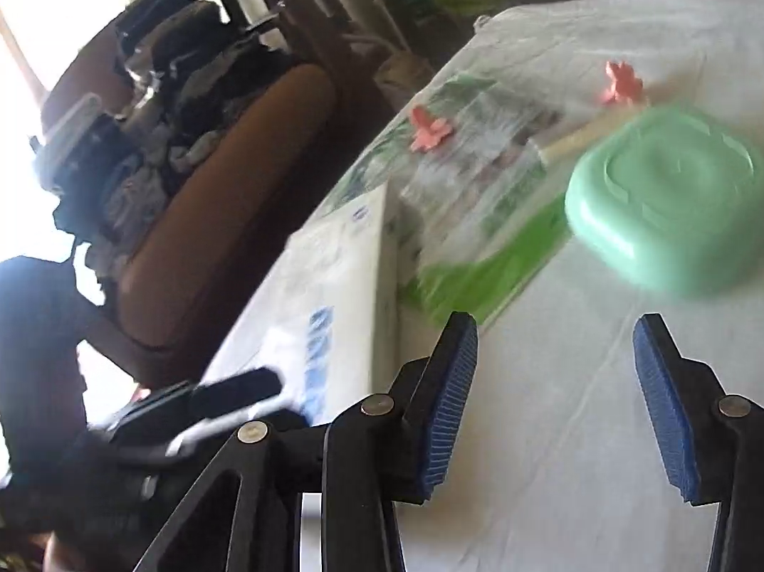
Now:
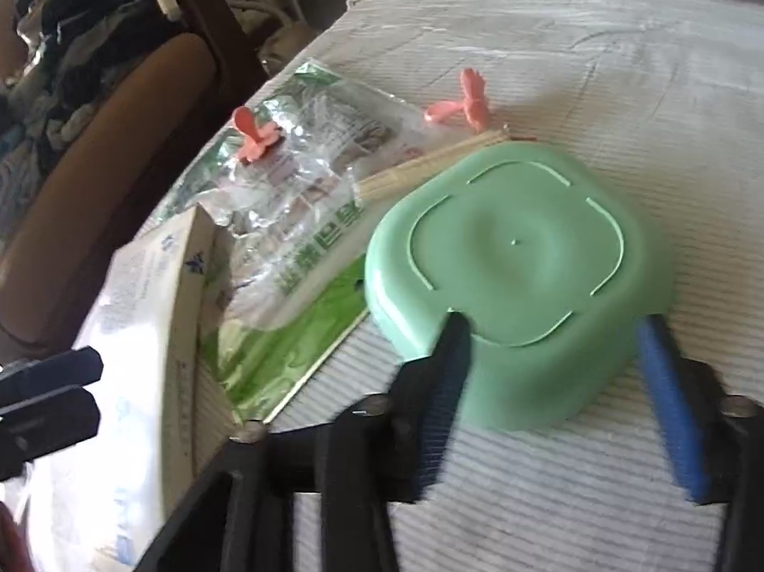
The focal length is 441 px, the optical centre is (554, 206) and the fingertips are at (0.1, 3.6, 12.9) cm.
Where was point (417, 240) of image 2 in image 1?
[611, 172]
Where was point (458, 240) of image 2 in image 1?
[641, 169]
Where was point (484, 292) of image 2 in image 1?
[666, 198]
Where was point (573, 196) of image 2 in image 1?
[712, 137]
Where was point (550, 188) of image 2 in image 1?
[696, 133]
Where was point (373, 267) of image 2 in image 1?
[576, 197]
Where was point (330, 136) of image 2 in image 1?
[503, 123]
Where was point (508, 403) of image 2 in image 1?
[689, 272]
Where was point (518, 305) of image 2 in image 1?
[690, 204]
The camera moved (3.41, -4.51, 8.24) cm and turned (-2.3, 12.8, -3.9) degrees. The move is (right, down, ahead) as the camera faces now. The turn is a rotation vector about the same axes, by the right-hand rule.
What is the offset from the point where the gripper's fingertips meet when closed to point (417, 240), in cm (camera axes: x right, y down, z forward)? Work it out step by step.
In image 1: (611, 172)
Lens distortion: small
With the camera's turn undone = (611, 172) rotated by (2.3, -12.8, 3.9) degrees = (515, 155)
Disparity in x = 515 - 417 = 98 px
Pixels from centre = 515 - 554 = -39 px
Depth = (focal length · move right - pixels from centre · move ahead) / disparity = (441 · 3.41 - (-39) · 8.24) / 98 = (1503.81 - (-321.36)) / 98 = 1825.17 / 98 = 18.6 cm
Right of the camera ≈ -6.0 cm
Down from the camera ≈ 1.5 cm
From the fingertips = (right, down, depth) - fingertips = (-6.0, 1.5, 18.6) - (0.1, 3.6, 12.9) = (-6.1, -2.1, 5.7) cm
Between the fingers? no
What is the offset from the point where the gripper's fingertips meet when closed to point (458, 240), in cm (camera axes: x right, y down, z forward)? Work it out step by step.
In image 1: (641, 169)
Lens distortion: small
With the camera's turn undone = (641, 169) rotated by (2.3, -12.8, 3.9) degrees = (544, 155)
Disparity in x = 544 - 458 = 86 px
Pixels from centre = 544 - 554 = -10 px
Depth = (focal length · move right - pixels from centre · move ahead) / disparity = (441 · 3.41 - (-10) · 8.24) / 86 = (1503.81 - (-82.4)) / 86 = 1586.21 / 86 = 18.4 cm
Right of the camera = (x - centre x) · depth / focal length = (458 - 554) · 18.4 / 441 = -4.0 cm
Down from the camera = (y - centre y) · depth / focal length = (240 - 206) · 18.4 / 441 = 1.4 cm
From the fingertips = (right, down, depth) - fingertips = (-4.0, 1.4, 18.4) - (0.1, 3.6, 12.9) = (-4.1, -2.2, 5.5) cm
Between the fingers? no
